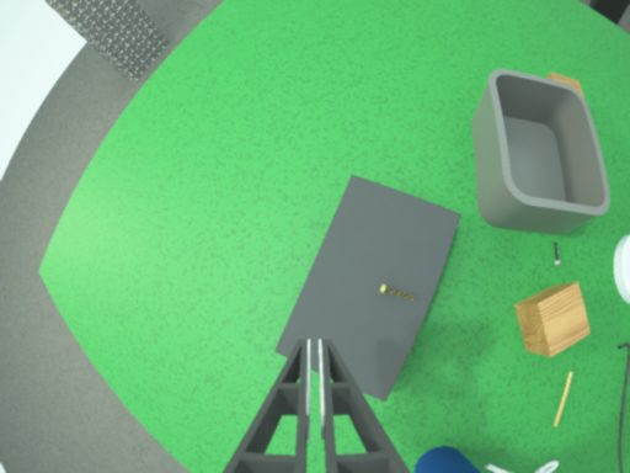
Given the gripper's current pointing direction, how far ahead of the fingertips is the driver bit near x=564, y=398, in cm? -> 6.8cm forward.
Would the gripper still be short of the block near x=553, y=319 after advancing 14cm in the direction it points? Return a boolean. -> false
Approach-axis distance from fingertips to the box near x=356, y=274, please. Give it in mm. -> Something like 143mm.
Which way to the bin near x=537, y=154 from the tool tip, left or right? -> Easy: right.
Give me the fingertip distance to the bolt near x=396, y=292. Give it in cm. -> About 14.7cm.
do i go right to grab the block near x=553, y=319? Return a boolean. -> true
